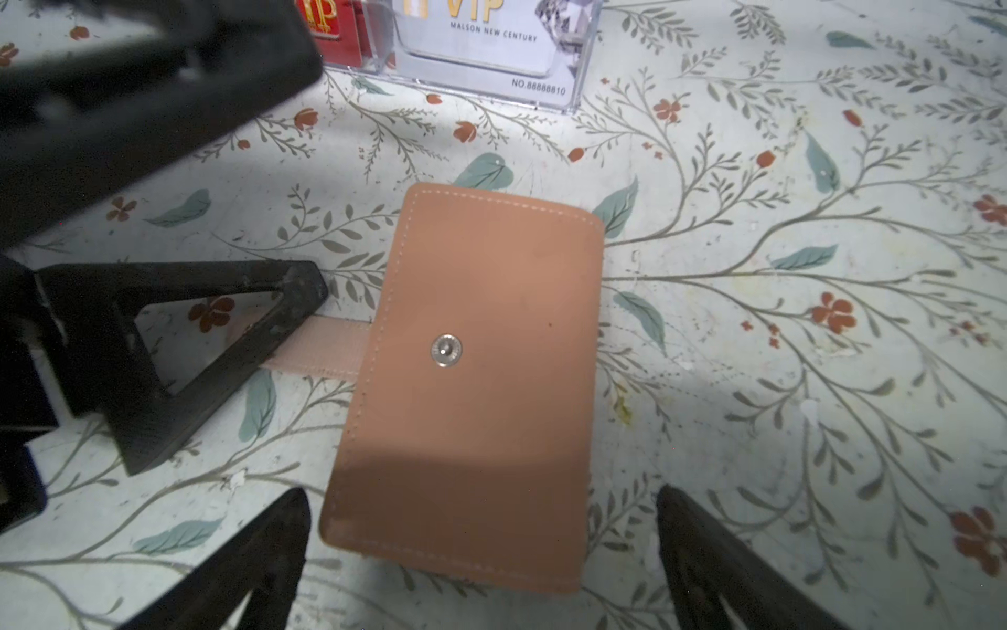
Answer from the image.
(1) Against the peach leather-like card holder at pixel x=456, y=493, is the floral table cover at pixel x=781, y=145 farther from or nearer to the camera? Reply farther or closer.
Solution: farther
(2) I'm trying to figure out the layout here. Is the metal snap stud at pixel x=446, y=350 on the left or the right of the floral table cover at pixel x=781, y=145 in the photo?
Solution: left
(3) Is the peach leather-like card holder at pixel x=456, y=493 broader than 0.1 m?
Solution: no
